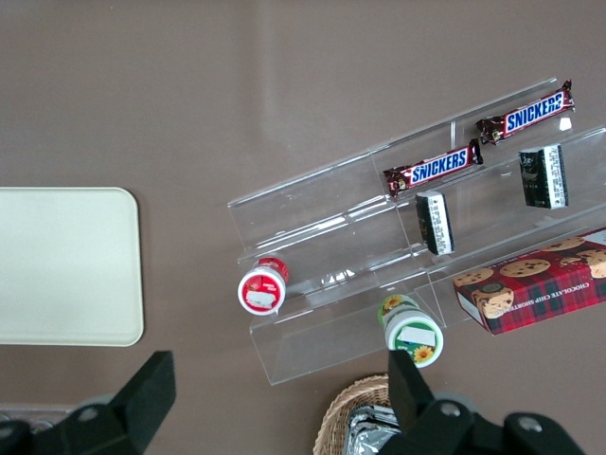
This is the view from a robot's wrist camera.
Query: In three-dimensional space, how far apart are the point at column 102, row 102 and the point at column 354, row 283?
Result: 47.3 centimeters
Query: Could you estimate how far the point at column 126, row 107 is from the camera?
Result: 57.2 centimeters
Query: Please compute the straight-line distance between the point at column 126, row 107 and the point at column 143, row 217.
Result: 16.8 centimeters
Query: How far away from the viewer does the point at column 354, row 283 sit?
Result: 58.4 centimeters
